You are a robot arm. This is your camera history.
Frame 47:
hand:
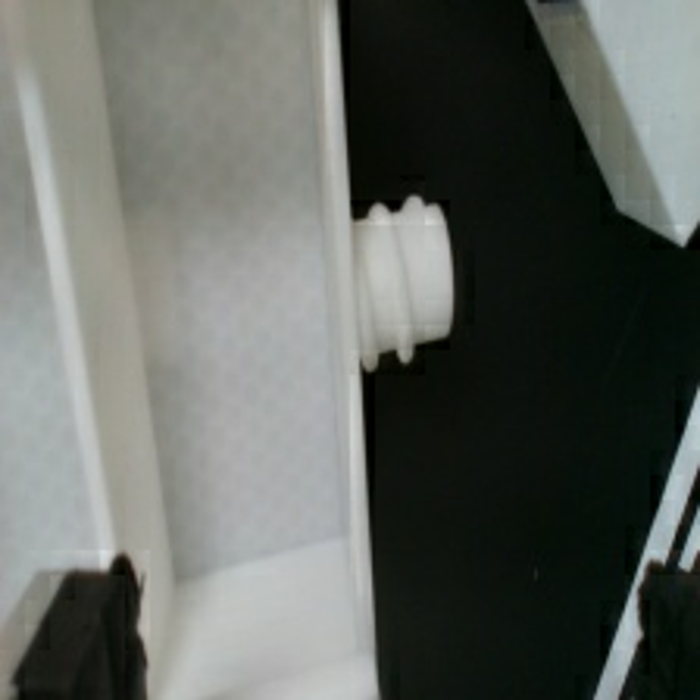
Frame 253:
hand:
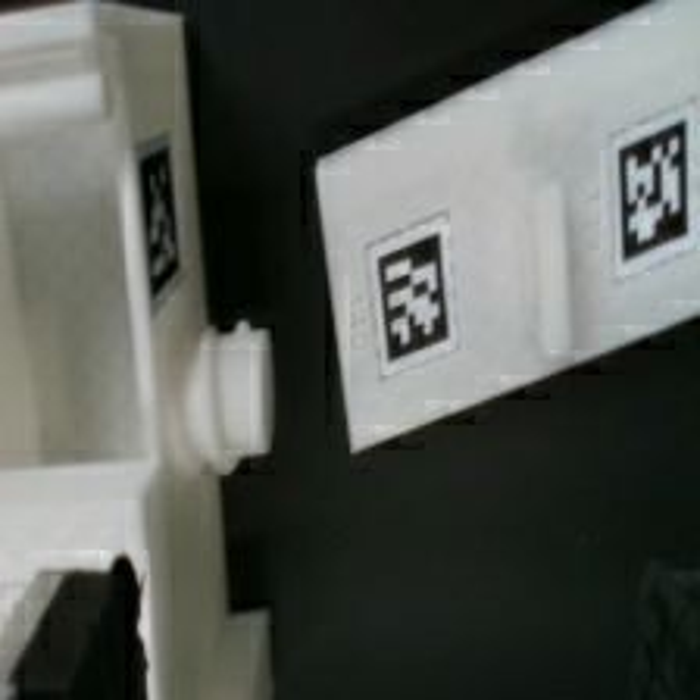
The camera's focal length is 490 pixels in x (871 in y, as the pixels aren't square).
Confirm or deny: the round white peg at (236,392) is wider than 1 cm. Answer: yes
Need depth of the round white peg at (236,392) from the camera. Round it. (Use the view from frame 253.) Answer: 13 cm
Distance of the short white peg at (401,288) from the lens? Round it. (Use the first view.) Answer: 12 cm
